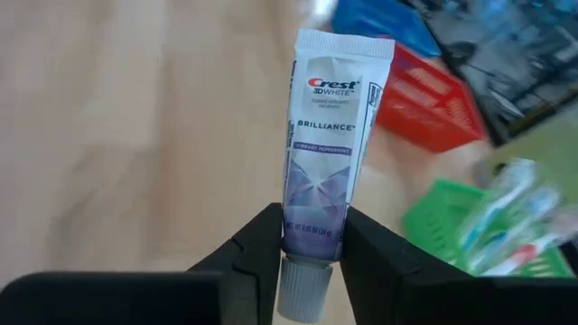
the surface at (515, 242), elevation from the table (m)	0.048
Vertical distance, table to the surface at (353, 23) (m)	0.046
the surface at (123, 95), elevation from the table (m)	0.000
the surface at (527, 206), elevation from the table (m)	0.065
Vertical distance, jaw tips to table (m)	0.108
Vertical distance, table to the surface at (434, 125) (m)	0.040
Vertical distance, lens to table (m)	0.193
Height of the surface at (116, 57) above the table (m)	0.000
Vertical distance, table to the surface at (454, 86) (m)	0.053
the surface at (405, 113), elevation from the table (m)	0.035
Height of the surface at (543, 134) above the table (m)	0.093
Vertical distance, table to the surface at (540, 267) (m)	0.041
